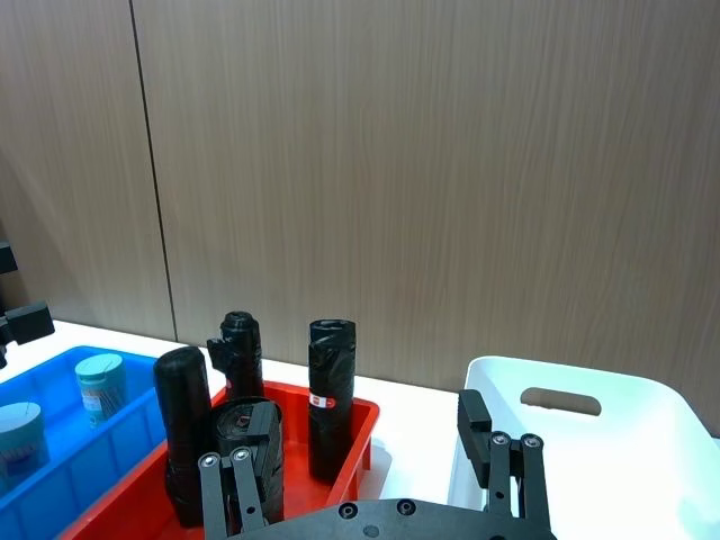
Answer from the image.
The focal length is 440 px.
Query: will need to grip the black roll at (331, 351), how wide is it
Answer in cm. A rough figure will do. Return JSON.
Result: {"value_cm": 4}
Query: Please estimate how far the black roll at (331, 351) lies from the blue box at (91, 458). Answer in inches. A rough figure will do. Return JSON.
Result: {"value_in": 10}
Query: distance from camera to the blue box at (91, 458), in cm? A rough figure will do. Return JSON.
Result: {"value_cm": 41}
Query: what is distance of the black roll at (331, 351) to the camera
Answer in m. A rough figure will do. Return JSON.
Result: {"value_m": 0.42}
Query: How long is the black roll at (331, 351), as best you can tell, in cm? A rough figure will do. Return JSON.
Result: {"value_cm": 16}
